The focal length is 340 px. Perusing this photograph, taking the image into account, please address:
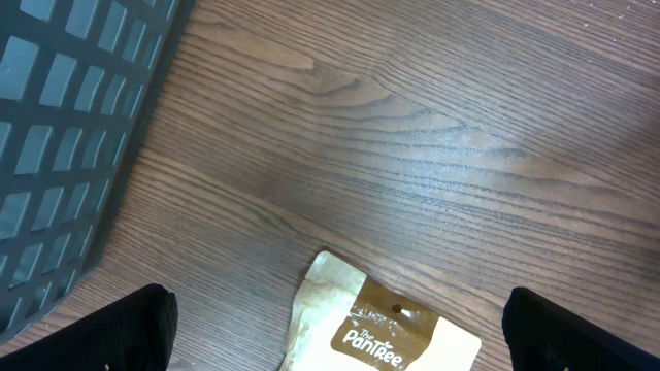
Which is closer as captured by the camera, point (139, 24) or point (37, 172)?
point (37, 172)

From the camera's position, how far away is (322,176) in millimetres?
274

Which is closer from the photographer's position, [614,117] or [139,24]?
[139,24]

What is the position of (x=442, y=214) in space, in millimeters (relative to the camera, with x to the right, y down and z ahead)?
(90, 23, 274)

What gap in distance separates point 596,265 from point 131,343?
0.328 m

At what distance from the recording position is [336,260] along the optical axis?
27.5cm

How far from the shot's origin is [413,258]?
0.277 m

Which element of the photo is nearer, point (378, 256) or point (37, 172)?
point (37, 172)

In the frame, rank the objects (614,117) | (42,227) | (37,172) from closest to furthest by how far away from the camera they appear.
(37,172)
(42,227)
(614,117)

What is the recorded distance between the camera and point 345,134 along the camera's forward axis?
0.890 feet

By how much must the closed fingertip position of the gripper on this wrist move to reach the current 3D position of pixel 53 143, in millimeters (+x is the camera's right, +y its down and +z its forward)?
(-146, -56, 78)

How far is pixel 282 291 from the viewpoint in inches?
11.13

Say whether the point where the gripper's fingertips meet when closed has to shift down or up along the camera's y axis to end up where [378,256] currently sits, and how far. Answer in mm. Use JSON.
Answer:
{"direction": "down", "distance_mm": 24}

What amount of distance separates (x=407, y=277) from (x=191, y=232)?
18.6cm

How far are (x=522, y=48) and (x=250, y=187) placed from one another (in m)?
0.244

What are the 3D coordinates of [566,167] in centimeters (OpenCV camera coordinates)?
(18.8, -1.5, 26.7)

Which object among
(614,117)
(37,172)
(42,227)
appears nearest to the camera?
(37,172)

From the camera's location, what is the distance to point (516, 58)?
0.263m

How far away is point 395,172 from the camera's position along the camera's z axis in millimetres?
272

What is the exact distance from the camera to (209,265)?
284 millimetres

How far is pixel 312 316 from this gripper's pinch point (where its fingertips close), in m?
0.179

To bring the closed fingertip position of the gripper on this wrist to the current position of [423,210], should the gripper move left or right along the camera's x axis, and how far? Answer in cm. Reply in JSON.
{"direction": "right", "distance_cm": 7.5}

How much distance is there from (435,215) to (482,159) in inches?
2.32

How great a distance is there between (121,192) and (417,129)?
9.82 inches

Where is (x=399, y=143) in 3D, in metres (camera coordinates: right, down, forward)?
(0.054, -0.034, 0.271)

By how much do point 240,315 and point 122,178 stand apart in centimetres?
15.0

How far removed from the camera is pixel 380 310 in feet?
0.874
